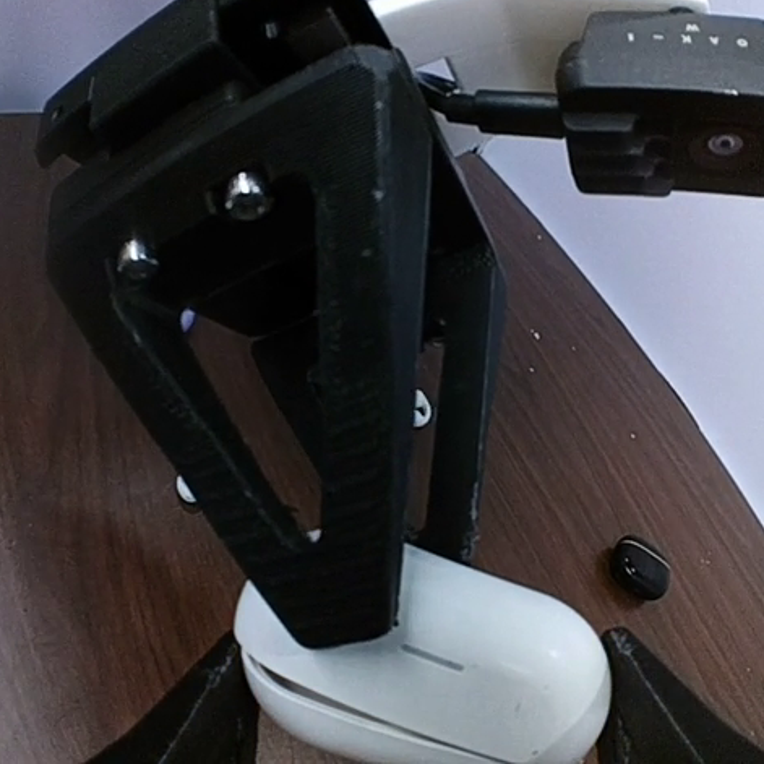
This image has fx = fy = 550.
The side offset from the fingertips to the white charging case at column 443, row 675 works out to two millimetres to the right.
